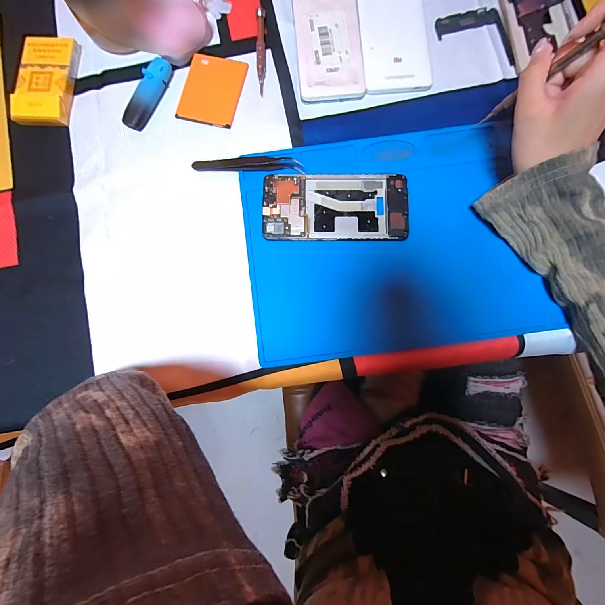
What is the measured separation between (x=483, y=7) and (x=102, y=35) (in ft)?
1.440

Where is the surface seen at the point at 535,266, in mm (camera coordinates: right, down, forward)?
(227, -35, 284)

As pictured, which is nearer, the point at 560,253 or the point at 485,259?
the point at 560,253

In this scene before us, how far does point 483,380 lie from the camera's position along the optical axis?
44.1 centimetres

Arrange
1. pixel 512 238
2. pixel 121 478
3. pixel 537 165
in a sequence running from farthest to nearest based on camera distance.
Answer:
pixel 512 238
pixel 537 165
pixel 121 478

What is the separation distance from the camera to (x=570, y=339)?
0.960 feet

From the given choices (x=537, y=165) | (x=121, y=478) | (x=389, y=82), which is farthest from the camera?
(x=389, y=82)

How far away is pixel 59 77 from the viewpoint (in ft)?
1.056

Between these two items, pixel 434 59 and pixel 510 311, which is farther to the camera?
pixel 434 59

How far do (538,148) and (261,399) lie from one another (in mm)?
1000

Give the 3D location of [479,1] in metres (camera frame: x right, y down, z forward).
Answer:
(0.205, -0.348, 0.337)

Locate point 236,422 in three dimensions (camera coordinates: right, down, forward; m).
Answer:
(-0.232, 0.426, 1.033)

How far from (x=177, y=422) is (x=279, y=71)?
14.74 inches

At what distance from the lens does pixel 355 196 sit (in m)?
0.308

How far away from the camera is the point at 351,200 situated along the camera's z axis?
30.8 cm

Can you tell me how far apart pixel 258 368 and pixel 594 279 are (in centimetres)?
30.9

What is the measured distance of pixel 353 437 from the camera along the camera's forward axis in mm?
421

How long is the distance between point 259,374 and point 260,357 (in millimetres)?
18

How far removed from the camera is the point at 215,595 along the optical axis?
76mm

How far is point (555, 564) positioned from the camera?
318mm

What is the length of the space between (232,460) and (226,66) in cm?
107.2

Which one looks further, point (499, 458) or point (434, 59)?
point (499, 458)

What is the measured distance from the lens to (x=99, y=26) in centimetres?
33.0
